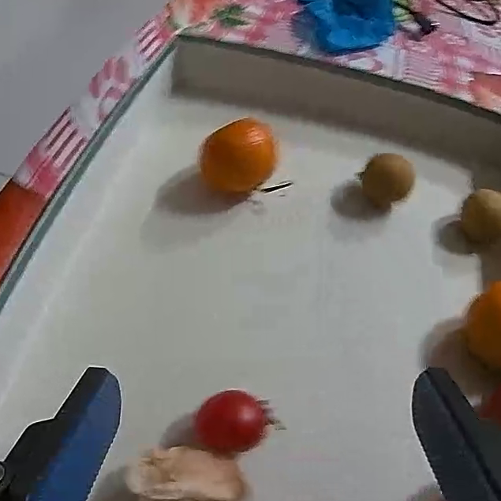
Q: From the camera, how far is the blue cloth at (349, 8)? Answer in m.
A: Roughly 0.347 meters from the viewpoint.
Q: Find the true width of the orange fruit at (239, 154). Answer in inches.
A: My estimate is 1.4 inches.
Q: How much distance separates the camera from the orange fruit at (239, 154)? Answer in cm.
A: The orange fruit at (239, 154) sits about 20.6 centimeters away.
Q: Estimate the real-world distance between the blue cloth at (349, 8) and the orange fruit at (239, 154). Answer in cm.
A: I get 22.1 centimeters.
